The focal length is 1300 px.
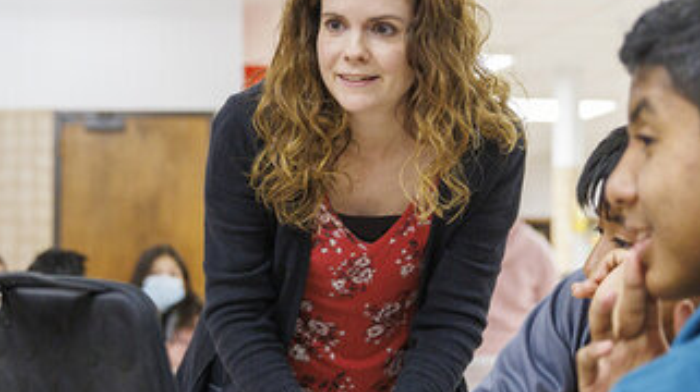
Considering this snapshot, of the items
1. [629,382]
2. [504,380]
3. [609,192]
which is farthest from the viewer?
[504,380]

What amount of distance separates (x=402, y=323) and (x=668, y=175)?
1.04m

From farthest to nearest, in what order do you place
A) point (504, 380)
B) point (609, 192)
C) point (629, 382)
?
point (504, 380) → point (609, 192) → point (629, 382)

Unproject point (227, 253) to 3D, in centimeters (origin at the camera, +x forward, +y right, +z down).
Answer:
(199, -19, 9)

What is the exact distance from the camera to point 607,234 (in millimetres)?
1783

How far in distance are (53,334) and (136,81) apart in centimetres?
823

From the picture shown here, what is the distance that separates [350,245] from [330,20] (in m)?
0.36

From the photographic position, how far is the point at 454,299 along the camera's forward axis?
1984 millimetres

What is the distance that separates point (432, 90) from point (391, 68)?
0.08 metres

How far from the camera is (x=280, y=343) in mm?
2003

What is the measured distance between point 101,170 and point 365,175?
7343mm

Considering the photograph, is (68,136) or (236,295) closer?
(236,295)

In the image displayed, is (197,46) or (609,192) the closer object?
(609,192)

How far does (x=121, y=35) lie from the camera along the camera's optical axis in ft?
30.7

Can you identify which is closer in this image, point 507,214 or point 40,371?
point 40,371

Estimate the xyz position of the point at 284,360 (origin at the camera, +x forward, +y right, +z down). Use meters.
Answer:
(1.94, -0.10, 0.25)

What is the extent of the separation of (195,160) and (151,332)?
815 cm

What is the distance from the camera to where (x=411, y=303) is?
2036 millimetres

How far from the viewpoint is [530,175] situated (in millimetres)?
21989

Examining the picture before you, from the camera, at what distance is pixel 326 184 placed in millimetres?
2027

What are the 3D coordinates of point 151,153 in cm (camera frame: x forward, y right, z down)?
(921, -141, -30)

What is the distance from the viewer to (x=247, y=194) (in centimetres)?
200

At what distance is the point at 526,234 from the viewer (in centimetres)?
514
